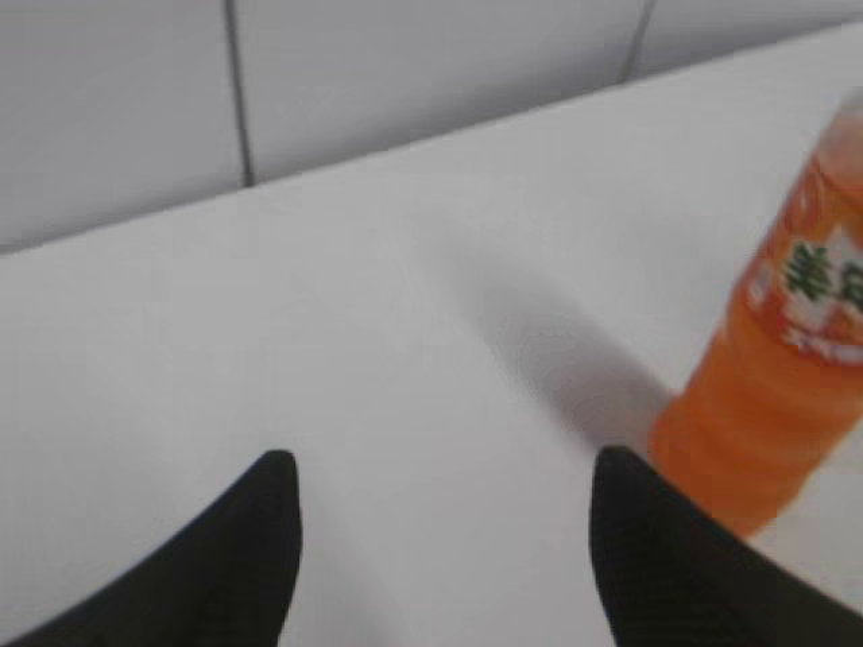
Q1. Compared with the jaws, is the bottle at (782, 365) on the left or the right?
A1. right

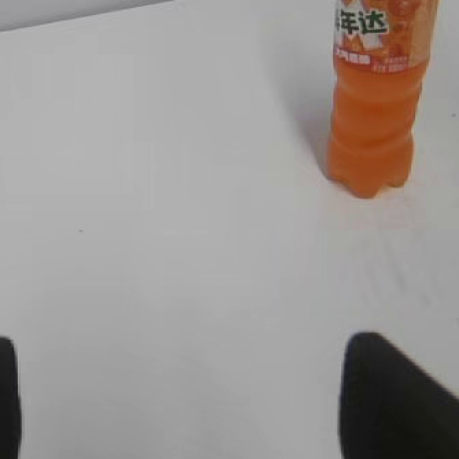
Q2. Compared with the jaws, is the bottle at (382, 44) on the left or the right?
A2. right

